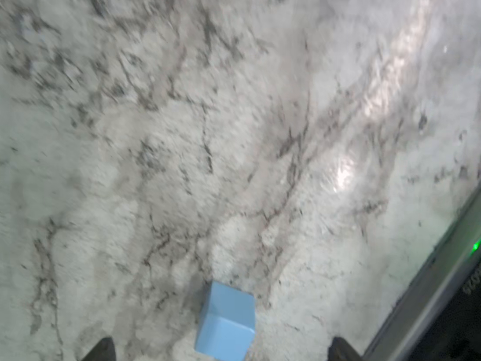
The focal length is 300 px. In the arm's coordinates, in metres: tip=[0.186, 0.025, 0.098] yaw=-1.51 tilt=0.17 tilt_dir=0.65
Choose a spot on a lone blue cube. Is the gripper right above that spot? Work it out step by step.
Lone blue cube: pixel (226, 329)
Going straight down, the gripper lands at: (230, 219)
Gap right in the image ≈ 0.000 m
Gap up in the image ≈ -0.054 m
Image right, in the arm's axes = (cos(yaw), sin(yaw)) = (cos(-1.51), sin(-1.51)) = (0.061, -0.998)
Image up, in the arm's axes = (-sin(yaw), cos(yaw)) = (0.998, 0.061)
Move = gap right * image right + gap up * image up = 0.000 * (0.061, -0.998) + (-0.054) * (0.998, 0.061) = (-0.054, -0.003) m
New position = tip + move = (0.186, 0.025) + (-0.054, -0.003) = (0.132, 0.022) m
Length of the move = sqrt((-0.054)^2 + (-0.003)^2) = 0.054 m
Lined up (within 0.02 m)? 0.054 >= 0.02, so no
